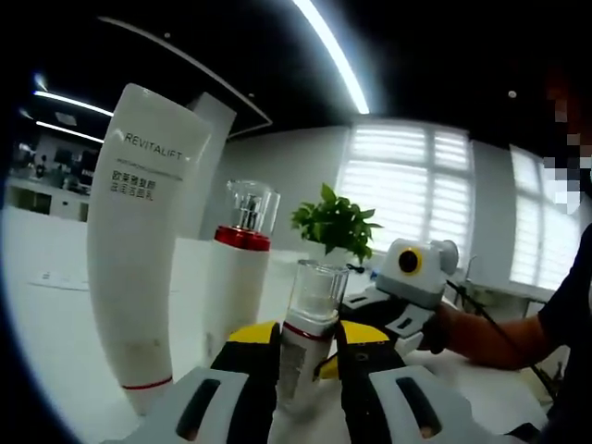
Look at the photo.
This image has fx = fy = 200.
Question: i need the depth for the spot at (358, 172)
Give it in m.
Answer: About 2.40 metres

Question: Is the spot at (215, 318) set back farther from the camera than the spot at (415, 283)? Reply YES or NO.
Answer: NO

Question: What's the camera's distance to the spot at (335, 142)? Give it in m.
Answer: About 2.60 metres

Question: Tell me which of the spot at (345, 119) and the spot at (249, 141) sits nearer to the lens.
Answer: The spot at (345, 119)

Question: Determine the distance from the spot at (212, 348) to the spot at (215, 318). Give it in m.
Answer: About 0.03 metres

